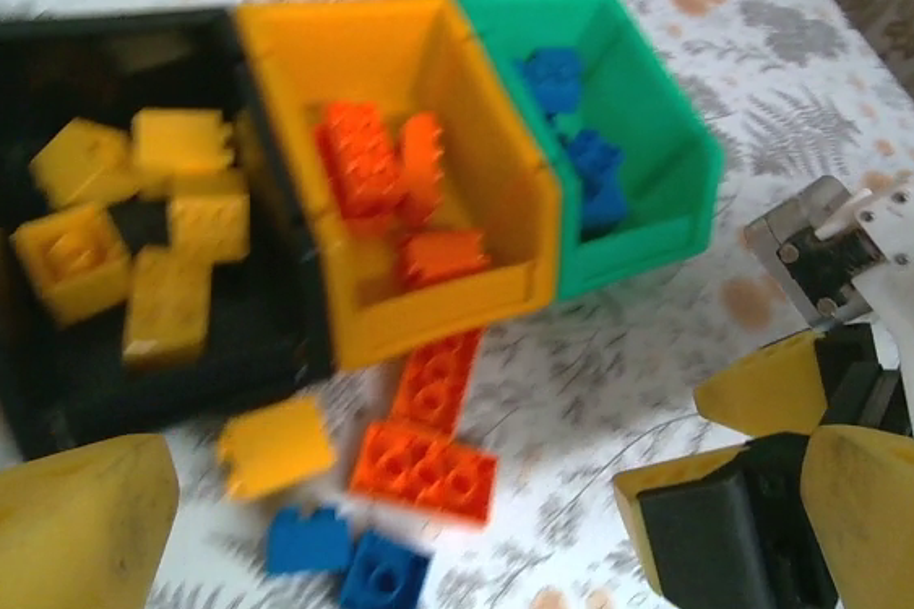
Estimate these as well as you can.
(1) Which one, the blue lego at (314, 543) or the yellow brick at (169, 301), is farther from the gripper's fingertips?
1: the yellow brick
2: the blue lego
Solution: 1
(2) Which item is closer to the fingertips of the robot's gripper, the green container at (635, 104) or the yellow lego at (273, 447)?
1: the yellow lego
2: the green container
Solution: 1
